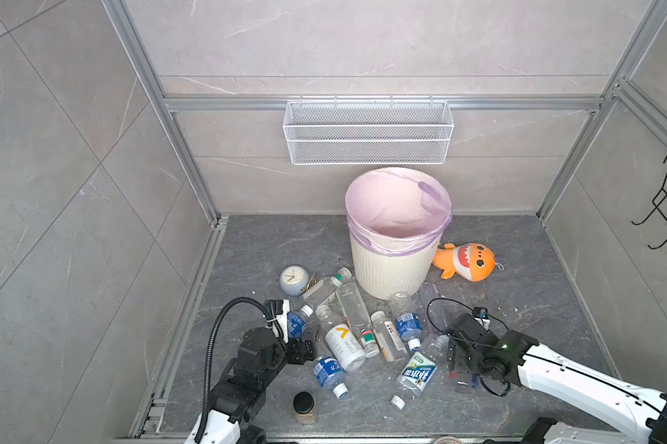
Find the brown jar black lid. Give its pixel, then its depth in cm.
(303, 403), 74.1 cm
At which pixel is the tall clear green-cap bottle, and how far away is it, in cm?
(349, 296), 101.4 cm
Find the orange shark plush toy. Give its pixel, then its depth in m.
(472, 262), 0.995 m
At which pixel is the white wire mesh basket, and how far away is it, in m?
(311, 137), 0.952 m
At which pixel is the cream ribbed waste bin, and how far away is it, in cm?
(378, 273), 90.0 cm
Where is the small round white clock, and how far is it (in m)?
(293, 278), 1.008 m
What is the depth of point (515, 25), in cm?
80.5
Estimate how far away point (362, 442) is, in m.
0.786
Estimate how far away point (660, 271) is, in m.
0.799
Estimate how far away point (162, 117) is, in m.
0.936
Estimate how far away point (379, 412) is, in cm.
82.2
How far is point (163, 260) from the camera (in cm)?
98.6
